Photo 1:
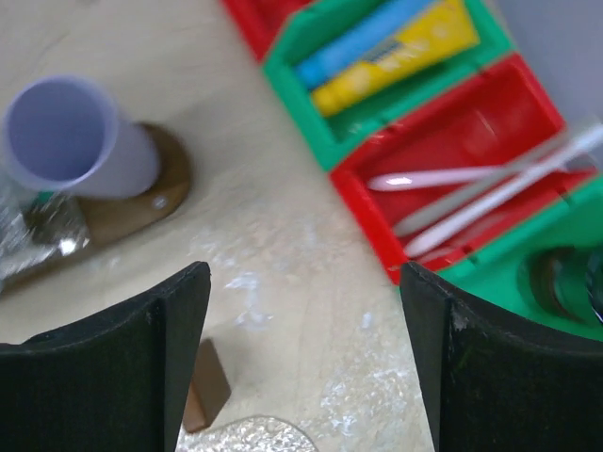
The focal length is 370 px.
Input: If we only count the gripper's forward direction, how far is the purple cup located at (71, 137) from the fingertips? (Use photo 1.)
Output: Along the tool axis, the purple cup located at (71, 137) sits beyond the tool tip by 16.0 centimeters.
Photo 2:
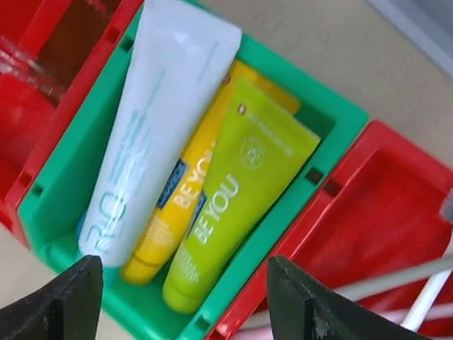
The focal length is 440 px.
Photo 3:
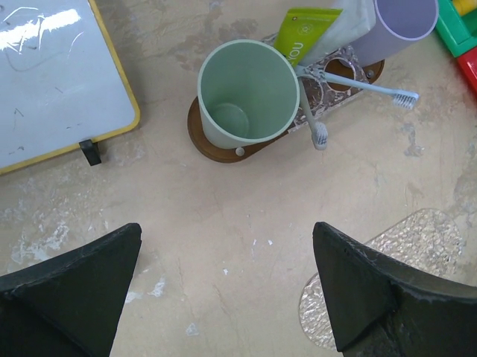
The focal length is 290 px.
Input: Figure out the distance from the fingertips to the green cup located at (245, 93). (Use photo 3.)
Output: The straight-line distance between the gripper tips and the green cup located at (245, 93) is 21.7 centimeters.
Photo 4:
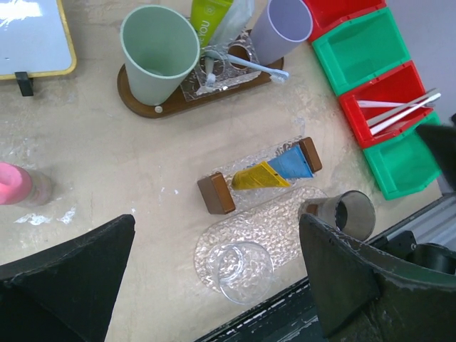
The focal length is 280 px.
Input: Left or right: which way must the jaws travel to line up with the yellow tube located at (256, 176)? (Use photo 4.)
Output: Compared with the jaws, the yellow tube located at (256, 176) is off to the right.
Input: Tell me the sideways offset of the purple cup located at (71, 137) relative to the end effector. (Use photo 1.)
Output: The side-to-side move that centers the gripper on the purple cup located at (71, 137) is 18.7 centimeters left.
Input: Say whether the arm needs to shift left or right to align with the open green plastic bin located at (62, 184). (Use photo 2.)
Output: The open green plastic bin located at (62, 184) is positioned to the gripper's left.
